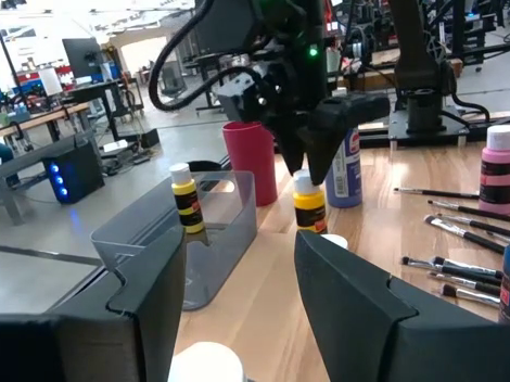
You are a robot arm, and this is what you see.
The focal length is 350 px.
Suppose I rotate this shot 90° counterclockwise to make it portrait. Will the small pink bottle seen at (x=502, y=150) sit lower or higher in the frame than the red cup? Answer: higher
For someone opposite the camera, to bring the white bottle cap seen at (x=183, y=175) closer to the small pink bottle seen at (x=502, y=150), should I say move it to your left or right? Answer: left
